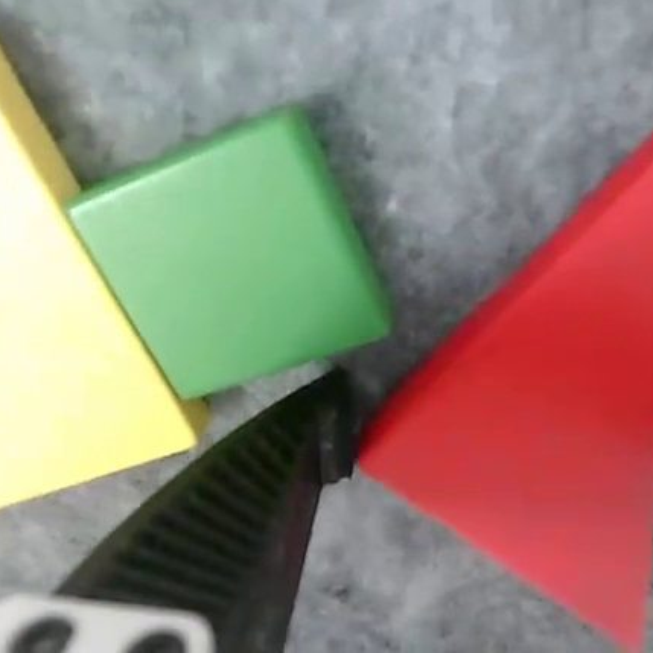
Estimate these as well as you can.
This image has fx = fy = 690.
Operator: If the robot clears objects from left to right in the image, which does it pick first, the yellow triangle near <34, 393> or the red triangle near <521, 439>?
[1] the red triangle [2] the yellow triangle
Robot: [2] the yellow triangle
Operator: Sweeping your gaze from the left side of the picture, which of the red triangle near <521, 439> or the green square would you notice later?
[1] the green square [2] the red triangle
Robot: [2] the red triangle
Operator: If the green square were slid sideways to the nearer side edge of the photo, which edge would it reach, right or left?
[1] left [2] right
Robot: [1] left
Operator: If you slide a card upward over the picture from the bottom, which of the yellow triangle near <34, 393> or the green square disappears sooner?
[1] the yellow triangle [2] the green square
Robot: [1] the yellow triangle
